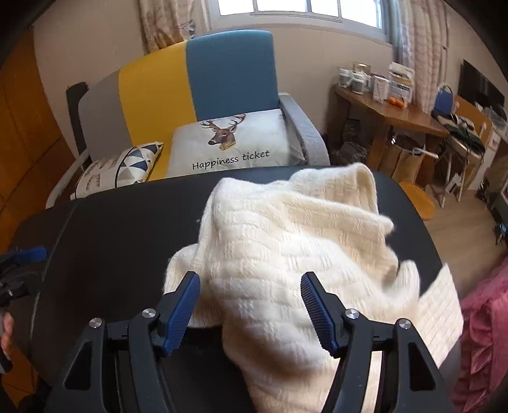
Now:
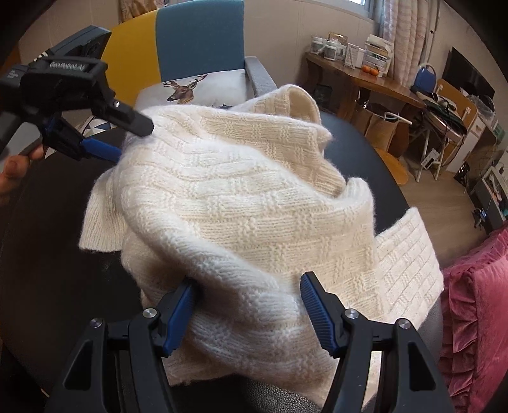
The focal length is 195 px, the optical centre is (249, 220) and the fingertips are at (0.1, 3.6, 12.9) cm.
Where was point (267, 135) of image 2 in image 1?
[342, 225]
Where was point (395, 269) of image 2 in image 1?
[427, 325]
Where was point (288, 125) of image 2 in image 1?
[361, 219]
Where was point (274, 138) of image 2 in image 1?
[348, 228]
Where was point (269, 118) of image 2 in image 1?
[345, 210]
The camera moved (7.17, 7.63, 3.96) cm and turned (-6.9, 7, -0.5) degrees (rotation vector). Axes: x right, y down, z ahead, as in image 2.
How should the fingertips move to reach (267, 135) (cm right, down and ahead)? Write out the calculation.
Match in image 1: (342, 225)
Lens distortion: too large to triangulate
Depth by eye ≈ 19.9 cm
Right of the camera ≈ 2.0 cm
Down from the camera ≈ -9.3 cm
Offset = (right, down, depth) - fingertips = (2.0, -9.3, 19.9) - (0.1, 3.6, 12.9) = (1.9, -12.9, 7.0) cm
Would closing now pinch that exact spot? no
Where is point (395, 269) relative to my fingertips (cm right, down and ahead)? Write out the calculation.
Match in image 1: (427, 325)
Lens distortion: too large to triangulate
Depth by eye ≈ 16.7 cm
Right of the camera ≈ 16.3 cm
Down from the camera ≈ 5.5 cm
Offset = (right, down, depth) - fingertips = (16.3, 5.5, 16.7) - (0.1, 3.6, 12.9) = (16.2, 1.9, 3.8) cm
Would closing now pinch that exact spot? no
